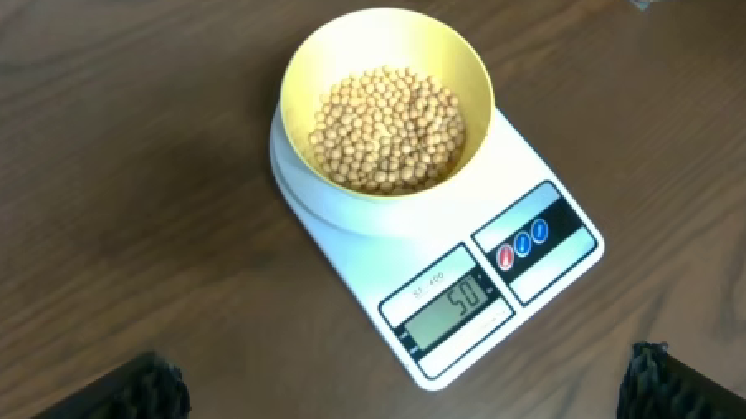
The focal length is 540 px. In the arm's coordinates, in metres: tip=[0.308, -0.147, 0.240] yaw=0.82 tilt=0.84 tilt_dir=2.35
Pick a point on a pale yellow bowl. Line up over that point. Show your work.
Pale yellow bowl: pixel (377, 37)
Spot straight below the gripper: (383, 404)
Gap right in the picture ~ -0.010 m
Gap up in the picture ~ 0.210 m
Picture right, in the arm's axes = (cos(yaw), sin(yaw)) = (cos(0.82), sin(0.82)) = (0.682, 0.731)
Picture up, in the arm's axes = (-sin(yaw), cos(yaw)) = (-0.731, 0.682)
Move = gap right * picture right + gap up * picture up = -0.010 * (0.682, 0.731) + 0.210 * (-0.731, 0.682) = (-0.160, 0.136) m
New position = tip + move = (0.308, -0.147) + (-0.160, 0.136) = (0.148, -0.011) m
Distance to move = sqrt((-0.160)**2 + 0.136**2) = 0.210 m
Lined up before moving (within 0.02 m)? 0.210 >= 0.02, so no
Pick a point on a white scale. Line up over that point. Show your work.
White scale: pixel (455, 259)
Spot straight below the gripper: (383, 404)
Gap right in the picture ~ 0.043 m
Gap up in the picture ~ 0.085 m
Picture right, in the arm's axes = (cos(yaw), sin(yaw)) = (cos(0.82), sin(0.82)) = (0.682, 0.731)
Picture up, in the arm's axes = (-sin(yaw), cos(yaw)) = (-0.731, 0.682)
Move = gap right * picture right + gap up * picture up = 0.043 * (0.682, 0.731) + 0.085 * (-0.731, 0.682) = (-0.033, 0.089) m
New position = tip + move = (0.308, -0.147) + (-0.033, 0.089) = (0.275, -0.058) m
Distance to move = sqrt((-0.033)**2 + 0.089**2) = 0.095 m
Lined up before moving (within 0.02 m)? 0.095 >= 0.02, so no
